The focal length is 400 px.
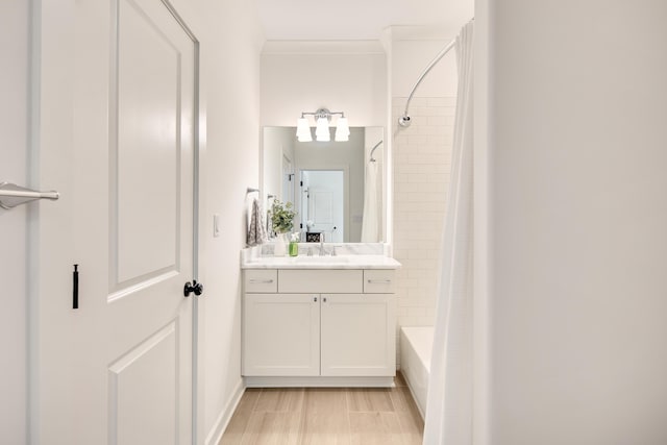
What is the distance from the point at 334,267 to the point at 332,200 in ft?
2.73

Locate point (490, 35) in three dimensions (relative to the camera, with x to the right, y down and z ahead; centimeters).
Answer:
(45, -53, 114)

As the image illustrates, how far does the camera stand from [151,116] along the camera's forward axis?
131cm

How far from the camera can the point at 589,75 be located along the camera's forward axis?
3.82 feet

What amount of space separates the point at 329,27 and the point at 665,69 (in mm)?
2424

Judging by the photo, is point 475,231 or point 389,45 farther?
point 389,45

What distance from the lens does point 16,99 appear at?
0.72 metres

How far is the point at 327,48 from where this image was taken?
3.36m

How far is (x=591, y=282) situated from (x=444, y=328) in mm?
496

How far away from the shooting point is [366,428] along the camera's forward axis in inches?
89.4

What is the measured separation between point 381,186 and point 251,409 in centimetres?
197

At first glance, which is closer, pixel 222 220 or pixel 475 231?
pixel 475 231

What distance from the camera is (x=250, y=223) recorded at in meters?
2.84

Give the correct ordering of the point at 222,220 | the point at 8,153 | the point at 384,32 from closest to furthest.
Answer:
1. the point at 8,153
2. the point at 222,220
3. the point at 384,32

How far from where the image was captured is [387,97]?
338 cm

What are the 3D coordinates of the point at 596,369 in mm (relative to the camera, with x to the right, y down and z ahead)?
(768, 429, 1164)

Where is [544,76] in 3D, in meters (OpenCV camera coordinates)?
(0.61, -0.42, 1.15)

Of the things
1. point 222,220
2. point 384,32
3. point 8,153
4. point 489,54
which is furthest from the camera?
point 384,32

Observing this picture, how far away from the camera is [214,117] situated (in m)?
2.01

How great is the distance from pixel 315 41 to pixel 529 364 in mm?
2974

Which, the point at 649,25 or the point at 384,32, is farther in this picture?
the point at 384,32

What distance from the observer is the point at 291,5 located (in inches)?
110

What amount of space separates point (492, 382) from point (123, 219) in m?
1.16
